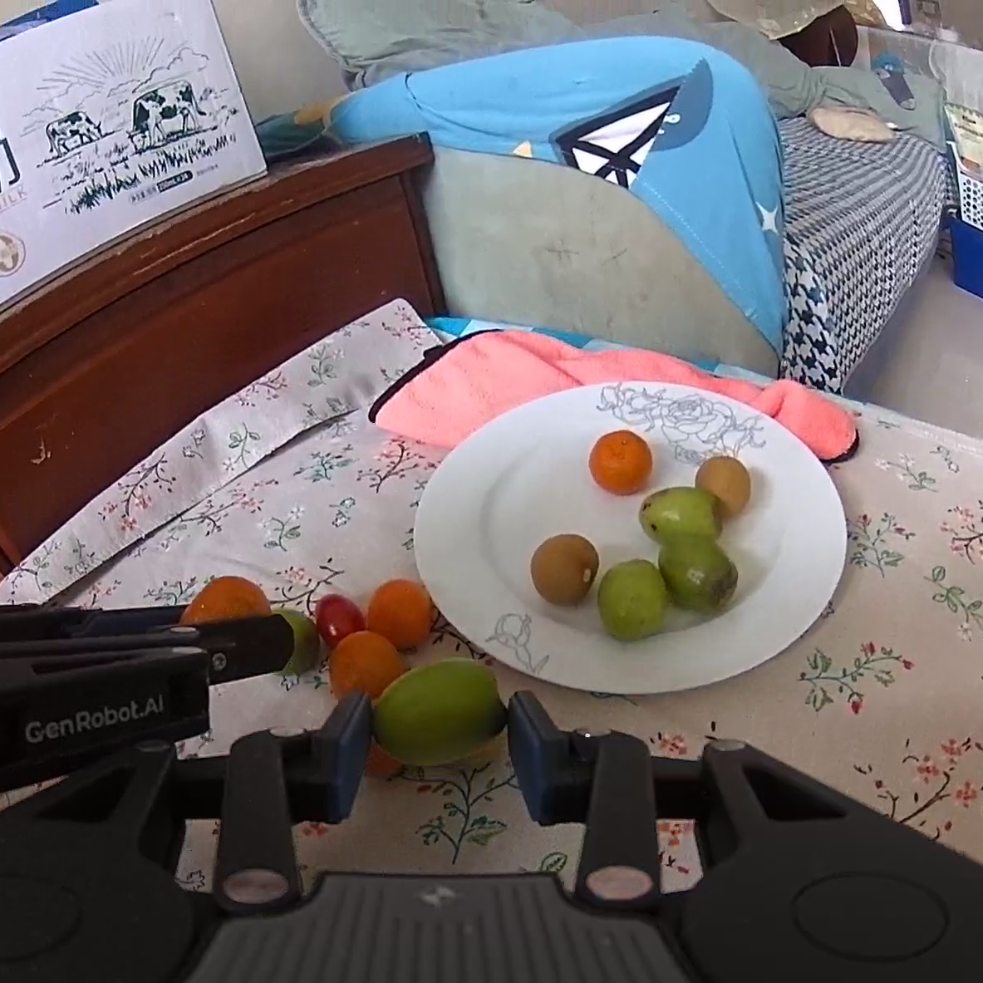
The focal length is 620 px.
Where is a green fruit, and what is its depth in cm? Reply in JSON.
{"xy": [442, 710], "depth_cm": 13.3}
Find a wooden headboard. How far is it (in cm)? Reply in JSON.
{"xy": [31, 414], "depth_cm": 34.4}
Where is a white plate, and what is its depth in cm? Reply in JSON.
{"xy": [516, 485], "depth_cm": 31.8}
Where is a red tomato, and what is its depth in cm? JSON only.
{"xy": [341, 616], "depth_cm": 27.0}
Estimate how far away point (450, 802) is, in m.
0.210
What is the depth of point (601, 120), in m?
0.339
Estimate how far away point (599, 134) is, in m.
0.347
